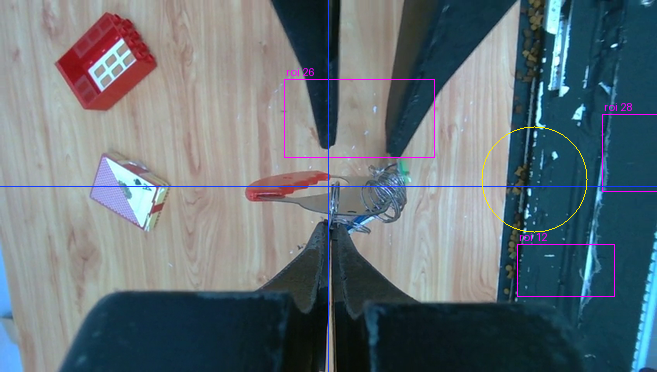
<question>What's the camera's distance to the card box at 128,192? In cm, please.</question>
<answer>41.8 centimeters, roughly.</answer>
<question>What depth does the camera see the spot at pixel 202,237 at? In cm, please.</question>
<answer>It's roughly 43.2 centimeters from the lens.</answer>
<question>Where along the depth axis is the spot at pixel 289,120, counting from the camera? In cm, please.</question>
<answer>Depth: 38.2 centimeters.</answer>
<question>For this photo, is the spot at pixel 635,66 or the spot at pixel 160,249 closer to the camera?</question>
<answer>The spot at pixel 635,66.</answer>
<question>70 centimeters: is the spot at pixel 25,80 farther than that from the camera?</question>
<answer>no</answer>
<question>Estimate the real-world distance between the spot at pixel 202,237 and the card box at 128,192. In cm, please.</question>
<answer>Looks like 10.6 centimeters.</answer>
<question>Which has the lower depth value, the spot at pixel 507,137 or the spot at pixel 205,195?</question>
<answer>That's the spot at pixel 507,137.</answer>
